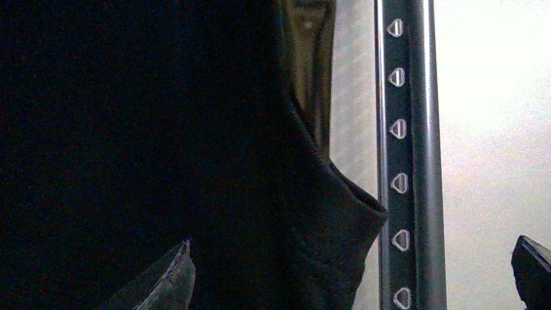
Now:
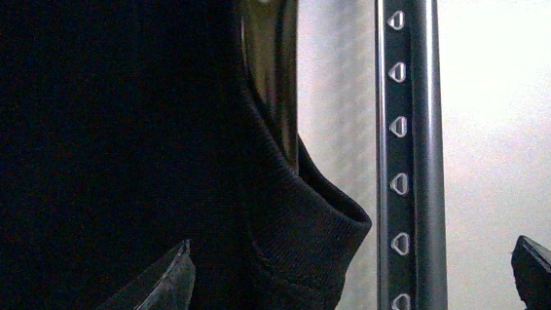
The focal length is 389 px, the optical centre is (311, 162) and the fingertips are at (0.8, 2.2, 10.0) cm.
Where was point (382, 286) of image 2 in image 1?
[383, 280]
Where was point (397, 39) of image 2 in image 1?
[396, 46]
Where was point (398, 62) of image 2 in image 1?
[397, 68]
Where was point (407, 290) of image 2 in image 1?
[408, 285]
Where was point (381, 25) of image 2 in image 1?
[380, 33]
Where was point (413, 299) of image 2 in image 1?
[413, 293]
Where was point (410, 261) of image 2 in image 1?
[410, 257]
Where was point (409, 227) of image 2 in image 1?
[409, 224]
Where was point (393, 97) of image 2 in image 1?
[393, 101]
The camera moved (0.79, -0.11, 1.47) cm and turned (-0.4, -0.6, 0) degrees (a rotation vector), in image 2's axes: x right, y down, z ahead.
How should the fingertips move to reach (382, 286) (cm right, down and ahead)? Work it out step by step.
Same point in image 1: (383, 280)
Lens distortion: small
Without the rotation = (383, 280) rotated by (0.4, 0.6, 0) degrees = (387, 277)
Shift in y = 277 - 286 = -9 px, too small to triangulate
Estimated depth ~ 21.6 cm
Right of the camera = (x - centre x) * depth / focal length = (382 - 311) * 21.6 / 389 = 3.9 cm
Down from the camera = (y - centre y) * depth / focal length = (286 - 162) * 21.6 / 389 = 6.9 cm
Offset = (right, down, depth) - fingertips = (3.9, 6.9, 21.6) - (0.8, 2.2, 10.0) = (3.1, 4.7, 11.6) cm
If I closed now, would that point be between the fingertips? no
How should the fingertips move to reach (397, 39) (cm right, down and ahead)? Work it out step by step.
Same point in image 1: (396, 46)
Lens distortion: small
Without the rotation = (396, 46) rotated by (0.4, 0.6, 0) degrees = (400, 43)
Shift in y = 43 - 39 = 4 px, too small to triangulate
Estimated depth ~ 32.4 cm
Right of the camera = (x - centre x) * depth / focal length = (397 - 311) * 32.4 / 389 = 7.2 cm
Down from the camera = (y - centre y) * depth / focal length = (39 - 162) * 32.4 / 389 = -10.2 cm
Offset = (right, down, depth) - fingertips = (7.2, -10.2, 32.4) - (0.8, 2.2, 10.0) = (6.4, -12.4, 22.4) cm
If I closed now, would that point be between the fingertips? no
